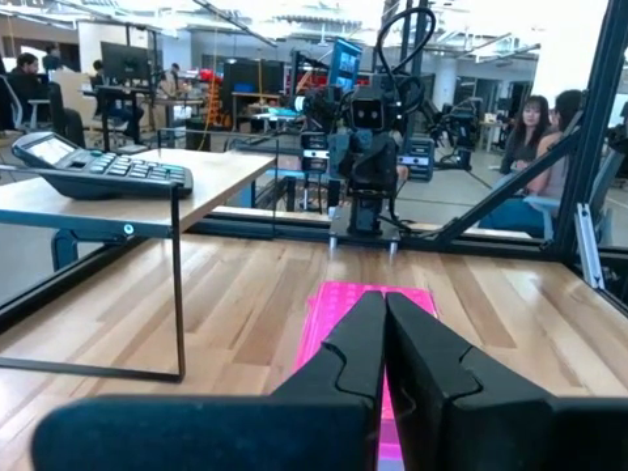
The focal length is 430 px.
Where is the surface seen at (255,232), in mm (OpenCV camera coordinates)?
(-105, -6, 796)

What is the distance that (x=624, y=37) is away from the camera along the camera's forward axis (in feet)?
2.01

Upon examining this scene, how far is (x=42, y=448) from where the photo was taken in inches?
1.47

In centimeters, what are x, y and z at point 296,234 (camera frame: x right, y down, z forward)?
(-3.1, -0.1, 79.5)

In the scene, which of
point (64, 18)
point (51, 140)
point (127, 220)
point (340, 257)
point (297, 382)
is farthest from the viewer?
point (64, 18)

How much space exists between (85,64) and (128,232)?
4264 mm

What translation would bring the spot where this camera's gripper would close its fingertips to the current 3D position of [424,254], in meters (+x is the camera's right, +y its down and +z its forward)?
(0.181, 0.015, 0.647)

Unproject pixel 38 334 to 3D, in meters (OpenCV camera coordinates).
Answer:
(-0.280, 0.101, 0.455)

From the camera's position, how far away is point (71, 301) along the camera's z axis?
0.53m

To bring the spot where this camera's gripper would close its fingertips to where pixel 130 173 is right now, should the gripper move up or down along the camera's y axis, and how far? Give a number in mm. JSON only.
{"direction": "up", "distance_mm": 78}

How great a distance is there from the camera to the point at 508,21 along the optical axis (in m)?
3.33

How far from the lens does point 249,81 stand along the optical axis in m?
3.77

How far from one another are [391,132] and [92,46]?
160.97 inches

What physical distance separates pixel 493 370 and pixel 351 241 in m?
0.71

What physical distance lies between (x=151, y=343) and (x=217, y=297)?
12.0 centimetres

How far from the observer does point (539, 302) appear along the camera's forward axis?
0.58m

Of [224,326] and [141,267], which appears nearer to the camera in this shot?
[224,326]

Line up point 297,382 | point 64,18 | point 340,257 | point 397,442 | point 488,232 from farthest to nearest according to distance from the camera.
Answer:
point 64,18
point 488,232
point 340,257
point 397,442
point 297,382

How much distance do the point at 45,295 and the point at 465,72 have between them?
12.254ft

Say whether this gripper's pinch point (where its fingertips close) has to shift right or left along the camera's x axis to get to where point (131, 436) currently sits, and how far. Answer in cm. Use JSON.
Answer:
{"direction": "left", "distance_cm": 3.5}

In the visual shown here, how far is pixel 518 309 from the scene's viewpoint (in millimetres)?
557

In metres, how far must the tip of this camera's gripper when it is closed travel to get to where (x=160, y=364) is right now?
0.37

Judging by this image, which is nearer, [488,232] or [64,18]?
[488,232]

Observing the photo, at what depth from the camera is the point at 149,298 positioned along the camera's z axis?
542 millimetres

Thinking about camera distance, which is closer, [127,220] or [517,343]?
[127,220]

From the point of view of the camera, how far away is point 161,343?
45.1 cm

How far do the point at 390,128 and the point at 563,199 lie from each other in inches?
13.73
